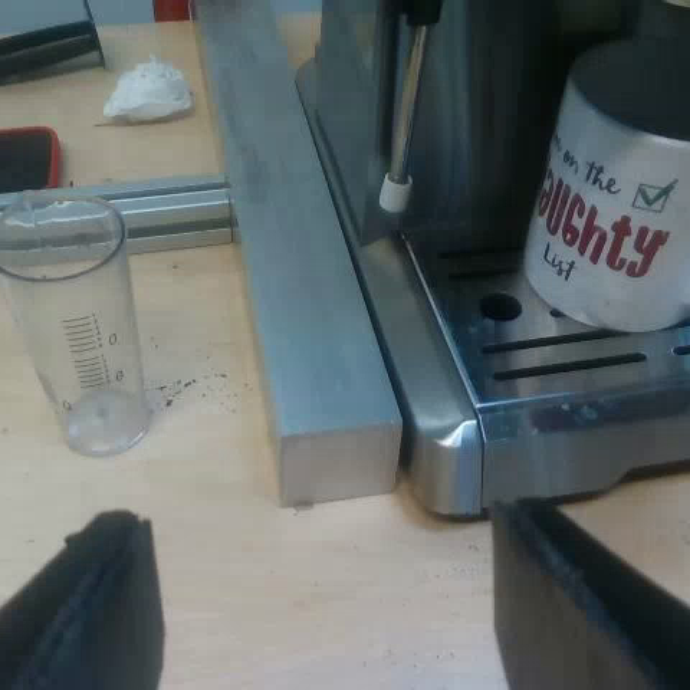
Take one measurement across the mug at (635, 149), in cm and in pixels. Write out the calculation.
Actual size ≈ 11.6 cm
Edge pixels: (635, 39), (635, 331)
Size in pixels = 331 − 39 = 292 px
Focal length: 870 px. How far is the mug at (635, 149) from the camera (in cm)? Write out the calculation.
Depth = focal length × actual size ÷ size in pixels = 870 × 11.6 ÷ 292 = 34.6 cm
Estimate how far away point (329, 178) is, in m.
0.457
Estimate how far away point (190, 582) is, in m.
0.347
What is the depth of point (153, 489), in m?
0.378
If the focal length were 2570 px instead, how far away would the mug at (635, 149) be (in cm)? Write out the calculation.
Depth = focal length × actual size ÷ size in pixels = 2570 × 11.6 ÷ 292 = 102.1 cm
